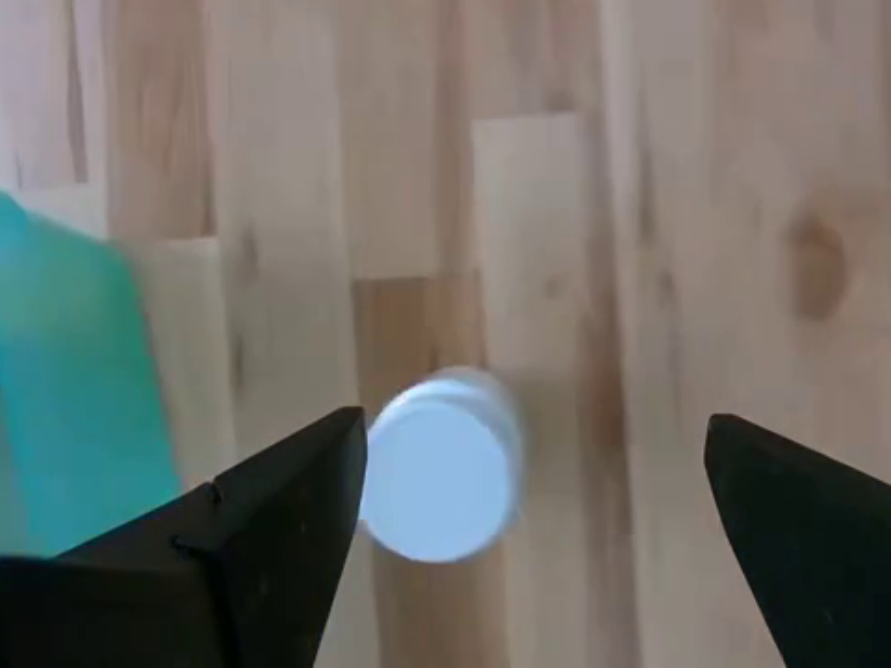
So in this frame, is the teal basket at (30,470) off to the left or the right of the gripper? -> left
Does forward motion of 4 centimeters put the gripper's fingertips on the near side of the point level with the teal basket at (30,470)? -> no
